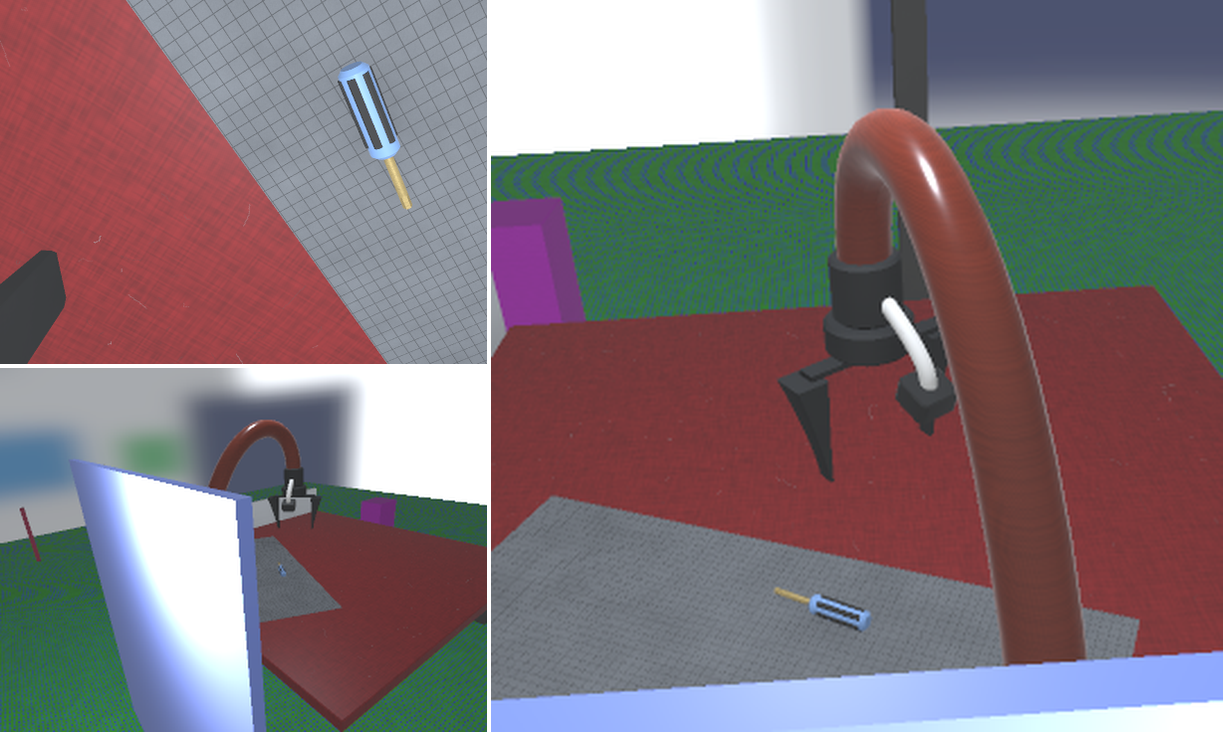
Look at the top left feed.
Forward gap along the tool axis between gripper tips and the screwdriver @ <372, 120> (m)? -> 0.152 m
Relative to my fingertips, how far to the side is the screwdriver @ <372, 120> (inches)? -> 2.1 in to the right
